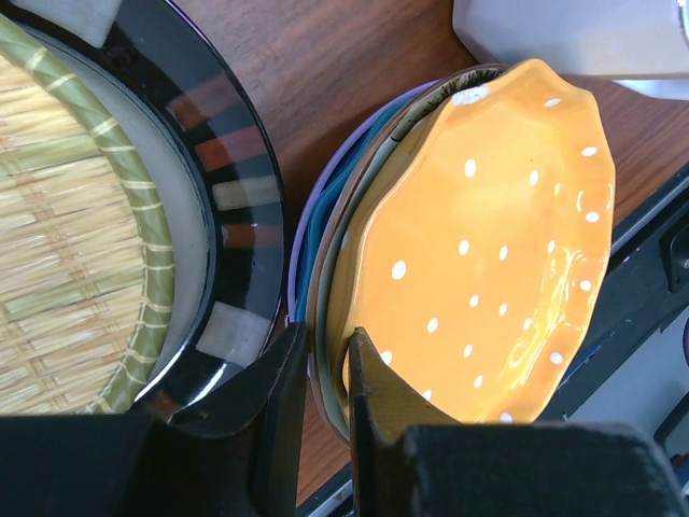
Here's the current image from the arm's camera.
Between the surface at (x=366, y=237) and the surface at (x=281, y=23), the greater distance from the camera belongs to the surface at (x=281, y=23).
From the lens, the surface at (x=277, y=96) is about 7.4 inches away.
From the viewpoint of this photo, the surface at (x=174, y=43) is 5.7 inches away.
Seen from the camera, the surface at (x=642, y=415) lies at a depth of 18.5 inches.
